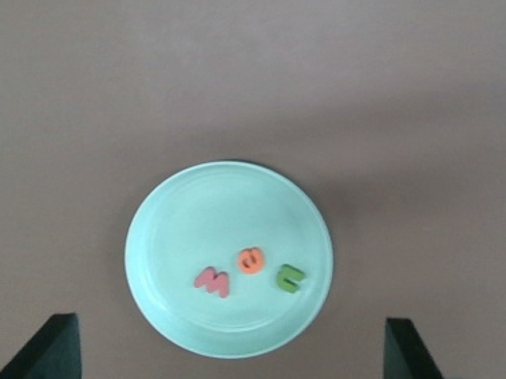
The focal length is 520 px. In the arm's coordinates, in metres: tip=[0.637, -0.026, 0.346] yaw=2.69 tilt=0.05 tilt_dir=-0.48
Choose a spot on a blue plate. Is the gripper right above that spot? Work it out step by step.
Blue plate: pixel (221, 297)
Where the gripper would land: (272, 159)
Offset right in the picture: about -0.053 m
Offset up in the picture: about -0.139 m
Picture right, in the arm's axes = (cos(yaw), sin(yaw)) = (cos(2.69), sin(2.69)) = (-0.900, 0.436)
Picture up, in the arm's axes = (-sin(yaw), cos(yaw)) = (-0.436, -0.900)
Move = offset right * picture right + offset up * picture up = -0.053 * (-0.900, 0.436) + (-0.139) * (-0.436, -0.900) = (0.108, 0.102) m
Target = tip + move = (0.637, -0.026) + (0.108, 0.102) = (0.745, 0.076) m
Distance to move = sqrt(0.108^2 + 0.102^2) = 0.149 m
Lined up (within 0.02 m)? 0.149 >= 0.02, so no
